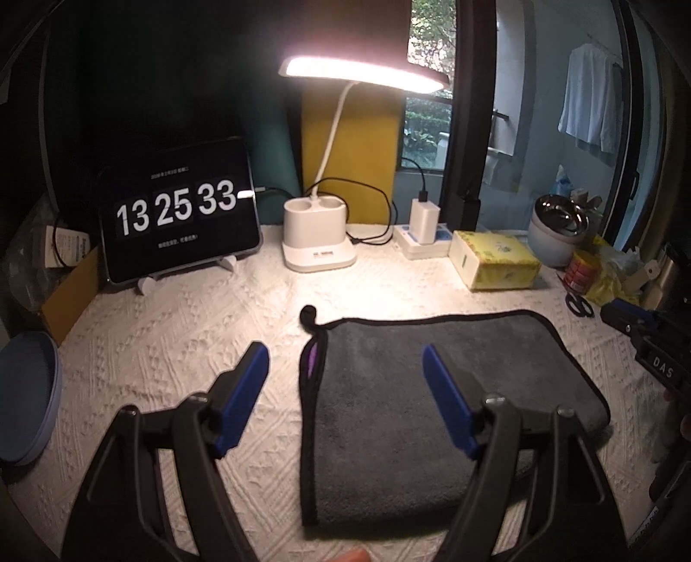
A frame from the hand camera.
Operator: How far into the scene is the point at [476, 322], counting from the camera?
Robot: 11.0 inches
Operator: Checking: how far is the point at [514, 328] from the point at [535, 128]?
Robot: 92.3 inches
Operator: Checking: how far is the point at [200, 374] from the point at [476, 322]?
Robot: 11.9 inches
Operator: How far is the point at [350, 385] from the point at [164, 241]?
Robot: 12.5 inches
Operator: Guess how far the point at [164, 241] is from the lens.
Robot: 12.4 inches
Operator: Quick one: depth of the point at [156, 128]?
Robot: 11.5 inches
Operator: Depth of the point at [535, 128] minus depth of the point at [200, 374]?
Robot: 52.1 inches
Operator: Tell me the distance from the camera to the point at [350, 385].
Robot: 8.3 inches
